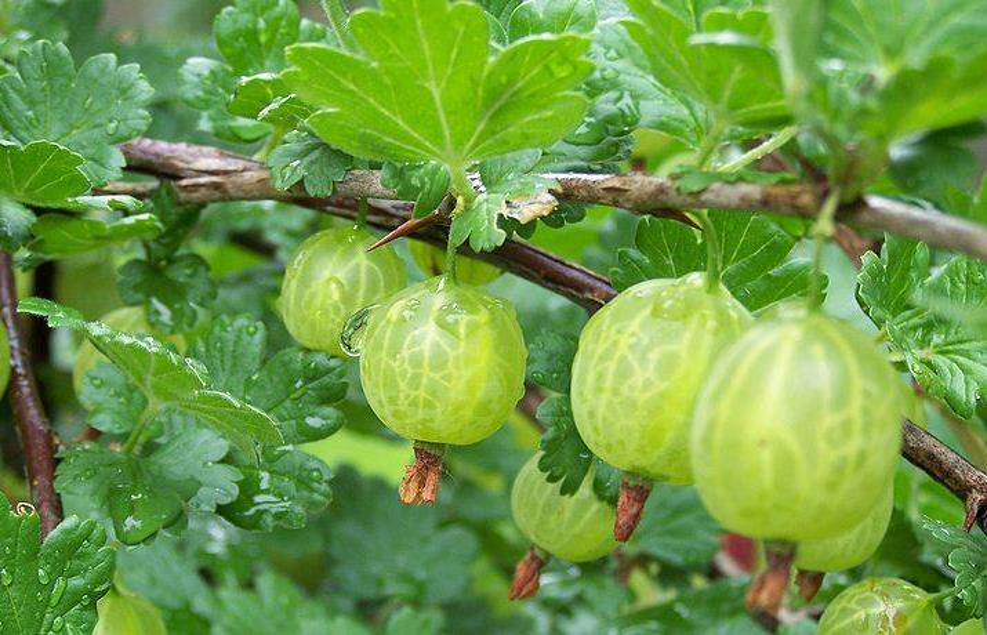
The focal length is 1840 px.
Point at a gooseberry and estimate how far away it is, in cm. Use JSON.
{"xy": [797, 430], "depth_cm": 15.5}
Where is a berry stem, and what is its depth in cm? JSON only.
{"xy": [819, 245], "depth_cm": 16.2}
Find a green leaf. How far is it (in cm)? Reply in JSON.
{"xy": [736, 253], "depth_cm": 22.6}
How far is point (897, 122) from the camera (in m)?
0.153
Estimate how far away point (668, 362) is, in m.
0.178
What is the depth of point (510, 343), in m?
0.199
